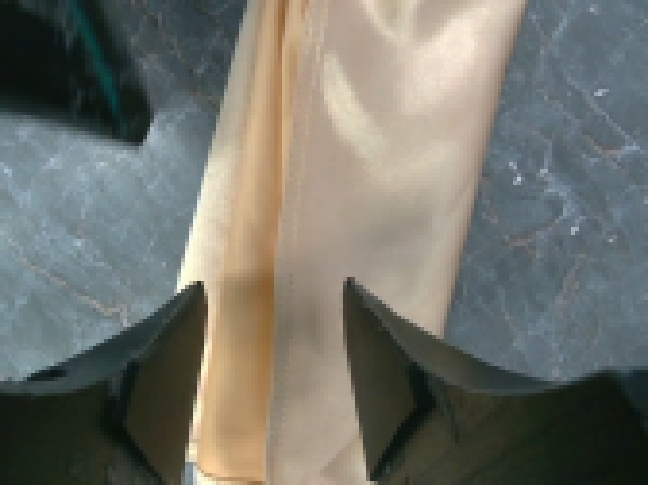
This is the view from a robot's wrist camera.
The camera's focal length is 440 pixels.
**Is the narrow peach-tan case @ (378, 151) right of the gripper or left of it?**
Right

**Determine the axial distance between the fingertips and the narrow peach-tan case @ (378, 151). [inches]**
1.9 in

